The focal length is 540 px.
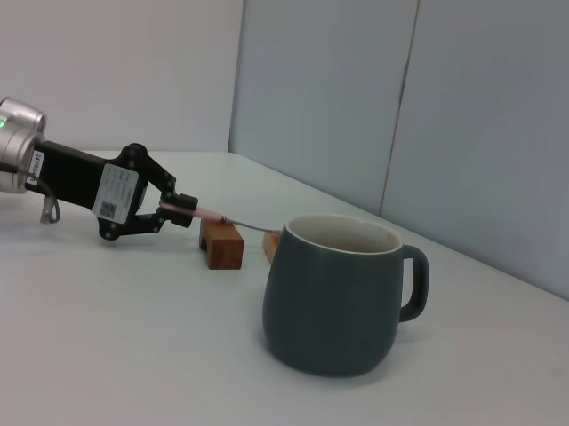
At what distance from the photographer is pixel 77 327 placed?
14.30 inches

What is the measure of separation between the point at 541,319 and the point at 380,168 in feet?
1.02

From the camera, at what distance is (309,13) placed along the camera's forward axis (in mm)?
822

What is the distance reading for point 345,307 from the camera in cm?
32.8

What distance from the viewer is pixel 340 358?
339mm

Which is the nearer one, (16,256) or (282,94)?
(16,256)

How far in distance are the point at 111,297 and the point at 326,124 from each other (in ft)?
1.61

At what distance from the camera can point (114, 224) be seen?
0.49 m

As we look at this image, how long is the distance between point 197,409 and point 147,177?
0.839 ft

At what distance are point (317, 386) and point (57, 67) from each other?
685 mm

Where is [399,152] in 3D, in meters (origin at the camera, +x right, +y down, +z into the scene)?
(0.143, -0.081, 0.706)

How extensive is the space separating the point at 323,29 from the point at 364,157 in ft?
0.68

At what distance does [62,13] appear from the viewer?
795 mm

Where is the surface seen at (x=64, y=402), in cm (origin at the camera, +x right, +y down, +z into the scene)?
(-12.1, 10.1, 29.0)

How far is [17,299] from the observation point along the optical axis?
387 millimetres

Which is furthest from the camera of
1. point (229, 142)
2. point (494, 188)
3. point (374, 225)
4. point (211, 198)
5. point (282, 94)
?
point (229, 142)

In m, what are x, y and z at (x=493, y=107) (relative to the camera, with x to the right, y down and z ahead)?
(0.223, -0.117, 0.596)

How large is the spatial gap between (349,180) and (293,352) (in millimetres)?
469

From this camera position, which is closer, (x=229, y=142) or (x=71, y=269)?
(x=71, y=269)

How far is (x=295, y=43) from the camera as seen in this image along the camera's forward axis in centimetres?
85.5

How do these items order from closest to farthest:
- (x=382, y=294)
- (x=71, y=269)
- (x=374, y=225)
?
(x=382, y=294) → (x=374, y=225) → (x=71, y=269)

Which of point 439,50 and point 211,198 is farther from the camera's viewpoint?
point 211,198

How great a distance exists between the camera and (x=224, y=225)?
513mm
